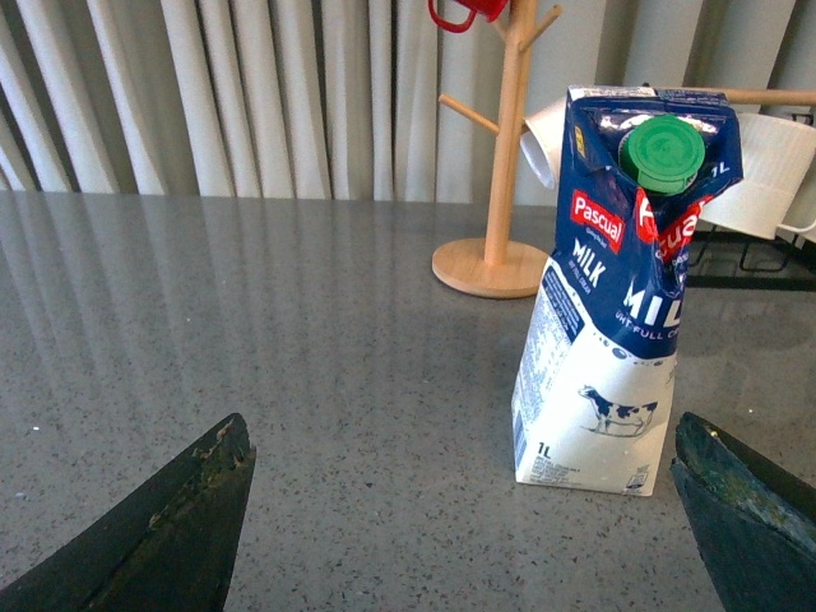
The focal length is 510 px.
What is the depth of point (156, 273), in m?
0.51
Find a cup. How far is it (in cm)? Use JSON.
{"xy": [778, 145], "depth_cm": 42.8}
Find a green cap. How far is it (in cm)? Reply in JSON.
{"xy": [664, 149], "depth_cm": 20.0}
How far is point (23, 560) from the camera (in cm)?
23.5
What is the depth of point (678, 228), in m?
0.19
